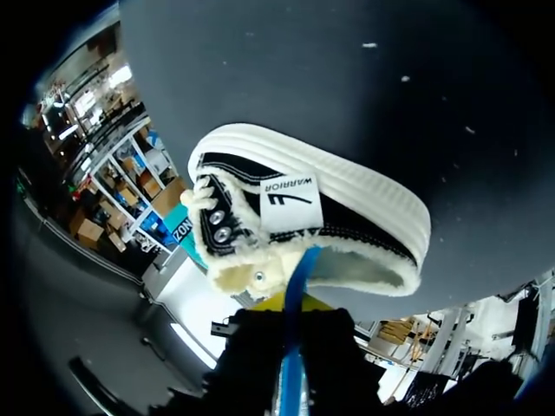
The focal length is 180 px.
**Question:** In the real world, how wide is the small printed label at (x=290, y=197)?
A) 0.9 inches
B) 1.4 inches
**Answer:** B) 1.4 inches

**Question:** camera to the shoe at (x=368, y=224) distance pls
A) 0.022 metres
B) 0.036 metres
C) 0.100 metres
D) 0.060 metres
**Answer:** C) 0.100 metres

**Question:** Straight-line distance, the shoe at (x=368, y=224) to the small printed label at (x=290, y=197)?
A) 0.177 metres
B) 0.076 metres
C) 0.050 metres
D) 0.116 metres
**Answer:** C) 0.050 metres

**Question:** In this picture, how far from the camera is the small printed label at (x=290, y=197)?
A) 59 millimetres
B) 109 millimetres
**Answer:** B) 109 millimetres

